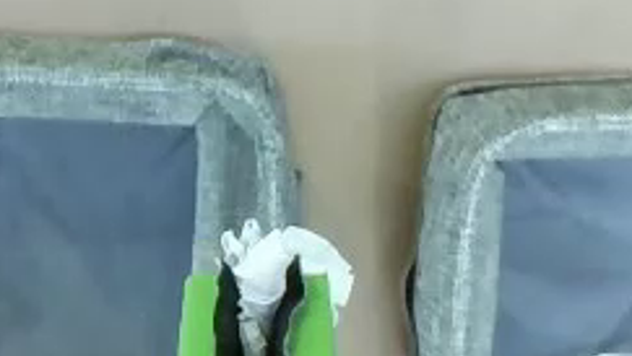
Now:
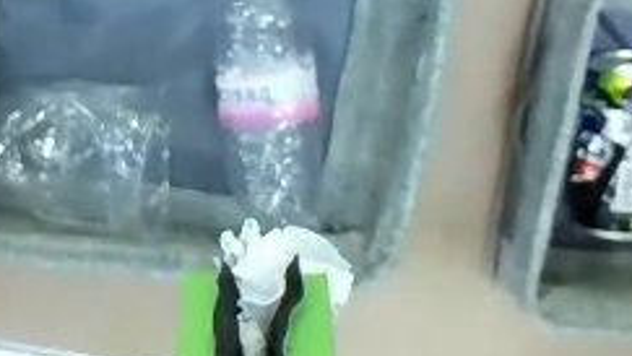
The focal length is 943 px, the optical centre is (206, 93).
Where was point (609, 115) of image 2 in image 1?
out of view
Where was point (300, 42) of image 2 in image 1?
out of view
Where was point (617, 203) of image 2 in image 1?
out of view
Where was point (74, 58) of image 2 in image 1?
[589, 321]
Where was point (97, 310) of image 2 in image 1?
out of view
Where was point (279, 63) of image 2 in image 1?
out of view
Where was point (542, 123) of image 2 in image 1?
out of view
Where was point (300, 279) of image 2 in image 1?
on the gripper
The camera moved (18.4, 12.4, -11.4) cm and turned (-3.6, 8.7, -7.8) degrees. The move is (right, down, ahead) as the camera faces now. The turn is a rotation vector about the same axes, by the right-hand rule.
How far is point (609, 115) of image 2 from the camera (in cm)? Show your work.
In image 1: out of view, so can't triangulate
Depth by eye ≈ 54.9 cm
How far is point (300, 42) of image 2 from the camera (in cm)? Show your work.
In image 1: out of view, so can't triangulate
Depth by eye ≈ 53.5 cm
